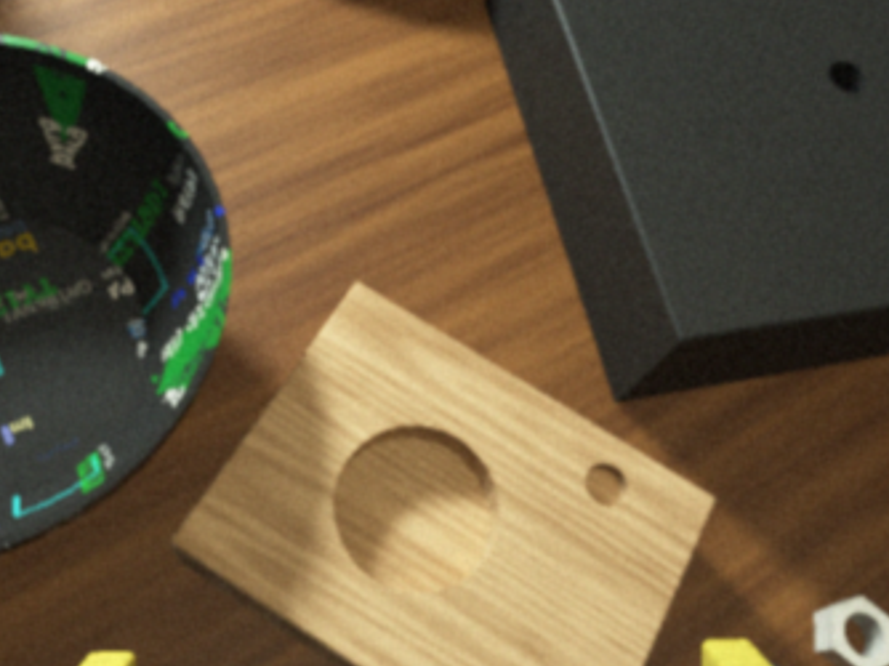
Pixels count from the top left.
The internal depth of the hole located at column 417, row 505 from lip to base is 0.009 meters.
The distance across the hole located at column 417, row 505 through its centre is 0.031 meters.
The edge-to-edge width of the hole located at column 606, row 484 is 0.008 meters.
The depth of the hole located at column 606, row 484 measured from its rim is 0.004 meters.
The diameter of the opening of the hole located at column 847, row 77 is 0.009 meters.
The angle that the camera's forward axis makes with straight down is 26 deg.
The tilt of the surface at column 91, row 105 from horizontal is 74 deg.
